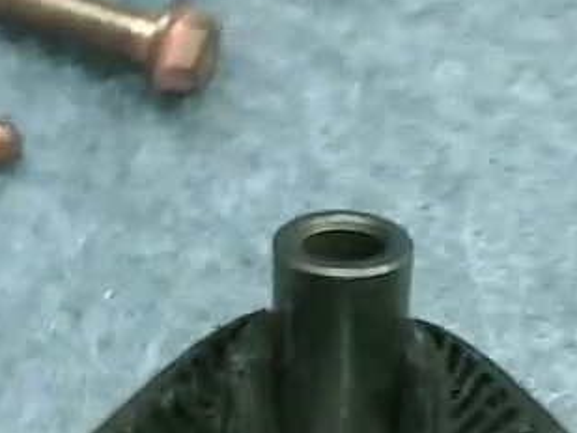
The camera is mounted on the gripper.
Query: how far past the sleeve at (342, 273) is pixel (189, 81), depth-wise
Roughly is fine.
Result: 62 mm.
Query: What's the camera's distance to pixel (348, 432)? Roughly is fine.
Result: 116 mm.
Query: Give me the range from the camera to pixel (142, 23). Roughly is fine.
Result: 169 mm.
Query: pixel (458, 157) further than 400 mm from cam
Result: No.
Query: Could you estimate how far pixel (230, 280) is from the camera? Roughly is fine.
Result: 184 mm.
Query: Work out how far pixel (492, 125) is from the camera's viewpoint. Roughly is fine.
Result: 180 mm.
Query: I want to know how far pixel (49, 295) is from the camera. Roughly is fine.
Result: 185 mm.
